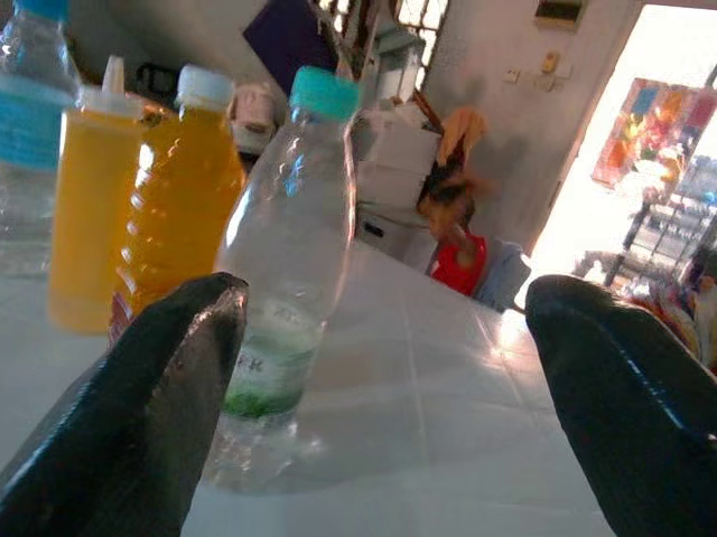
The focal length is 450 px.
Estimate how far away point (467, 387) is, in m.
0.41
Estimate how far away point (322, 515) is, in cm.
23.6
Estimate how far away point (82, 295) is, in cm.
30.9
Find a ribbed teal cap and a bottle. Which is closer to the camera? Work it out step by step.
Ribbed teal cap: at (329, 95), depth: about 19.2 cm
Bottle: at (38, 73), depth: about 31.7 cm
Depths: 19.2 < 31.7
Closer to the camera: ribbed teal cap
